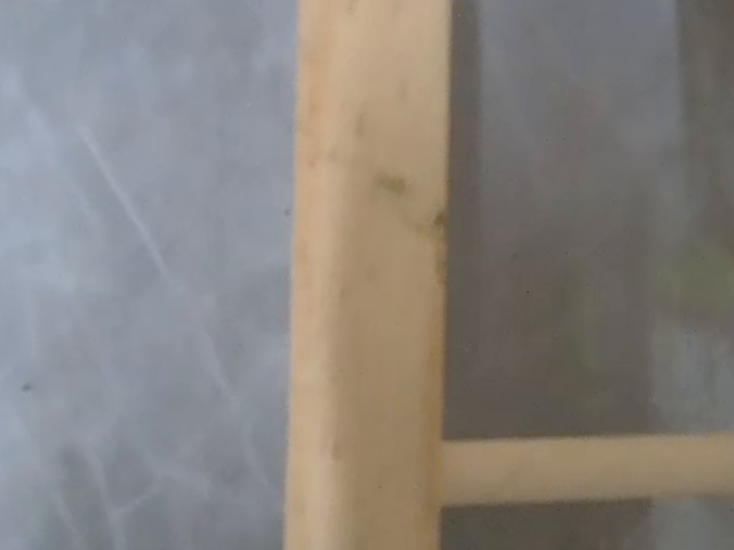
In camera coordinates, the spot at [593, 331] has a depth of 0.119 metres.
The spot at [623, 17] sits 0.127 metres from the camera.
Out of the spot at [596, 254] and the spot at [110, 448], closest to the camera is the spot at [110, 448].
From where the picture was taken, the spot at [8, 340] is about 0.083 metres away.
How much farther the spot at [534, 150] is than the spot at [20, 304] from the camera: 0.033 metres.
